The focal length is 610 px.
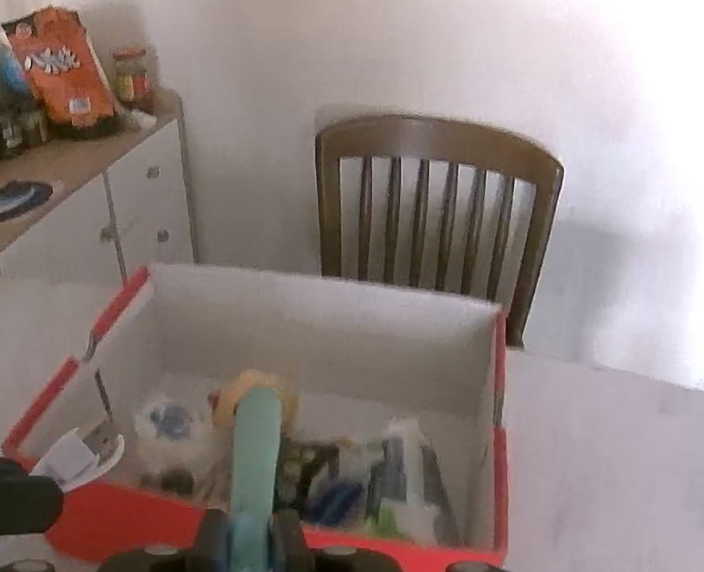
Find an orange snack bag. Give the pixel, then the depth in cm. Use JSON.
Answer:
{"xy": [58, 68], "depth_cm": 92.4}

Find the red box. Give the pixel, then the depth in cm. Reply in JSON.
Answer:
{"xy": [103, 510], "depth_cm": 29.4}

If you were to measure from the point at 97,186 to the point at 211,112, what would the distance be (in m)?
0.36

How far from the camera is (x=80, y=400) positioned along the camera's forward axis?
0.37 meters

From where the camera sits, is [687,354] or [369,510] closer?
[369,510]

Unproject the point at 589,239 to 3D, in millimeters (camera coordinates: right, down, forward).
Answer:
(478, -104, 1158)

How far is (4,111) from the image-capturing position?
0.92 m

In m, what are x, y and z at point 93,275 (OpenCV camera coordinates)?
(-0.410, -0.026, 0.912)

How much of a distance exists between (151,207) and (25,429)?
2.733 ft

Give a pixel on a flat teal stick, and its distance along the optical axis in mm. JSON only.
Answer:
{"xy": [253, 469], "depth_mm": 142}

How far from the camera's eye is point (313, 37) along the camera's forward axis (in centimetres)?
105.9

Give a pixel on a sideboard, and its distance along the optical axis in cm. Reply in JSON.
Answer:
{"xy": [68, 209], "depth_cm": 82.0}

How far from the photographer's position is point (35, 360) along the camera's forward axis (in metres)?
0.52

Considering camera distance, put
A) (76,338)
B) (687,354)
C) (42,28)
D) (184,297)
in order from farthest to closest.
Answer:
(687,354), (42,28), (76,338), (184,297)

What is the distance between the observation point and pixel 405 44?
3.400 feet

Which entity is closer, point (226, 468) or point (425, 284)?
point (226, 468)

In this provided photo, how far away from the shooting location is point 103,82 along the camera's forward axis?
0.94m

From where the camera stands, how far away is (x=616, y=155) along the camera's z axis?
1.06 metres

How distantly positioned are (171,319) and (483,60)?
79.8cm

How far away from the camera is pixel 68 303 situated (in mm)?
605

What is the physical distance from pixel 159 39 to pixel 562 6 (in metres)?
0.76
